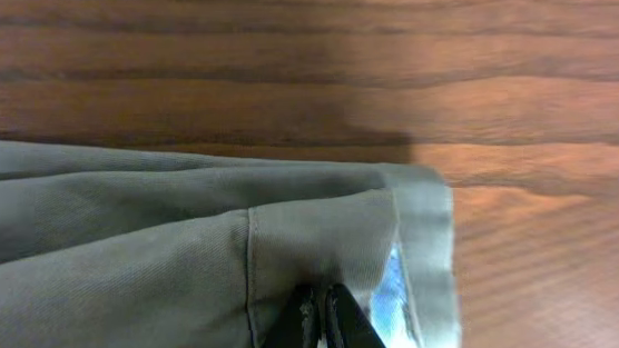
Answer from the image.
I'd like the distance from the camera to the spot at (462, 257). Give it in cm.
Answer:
12.4 centimeters
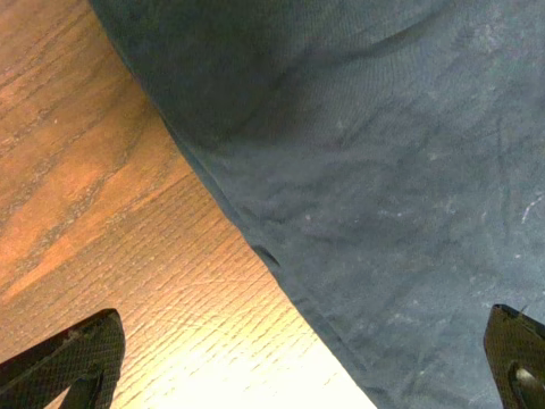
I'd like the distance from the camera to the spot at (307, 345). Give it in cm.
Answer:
20.9 centimeters
